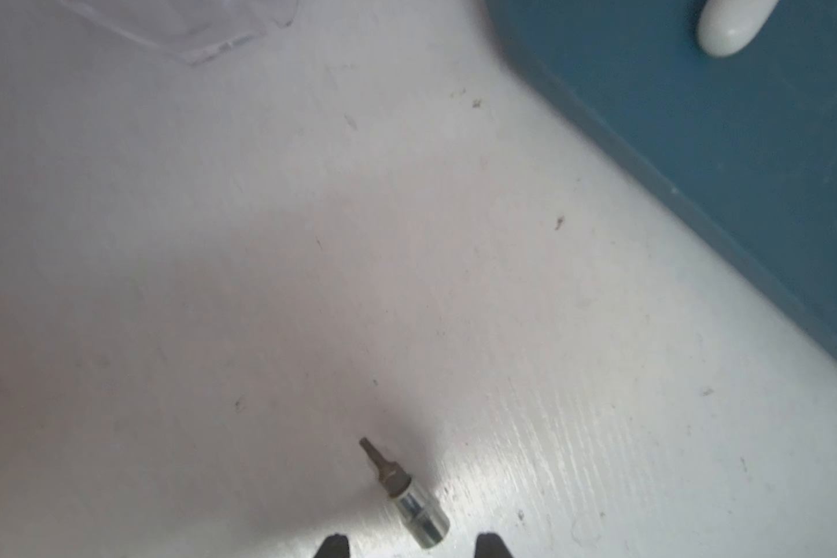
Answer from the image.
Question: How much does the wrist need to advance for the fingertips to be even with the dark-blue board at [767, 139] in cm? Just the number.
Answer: 7.3

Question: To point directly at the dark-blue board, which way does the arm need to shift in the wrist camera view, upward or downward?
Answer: up

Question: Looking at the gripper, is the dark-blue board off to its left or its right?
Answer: right

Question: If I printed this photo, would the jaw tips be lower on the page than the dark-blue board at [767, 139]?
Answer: yes

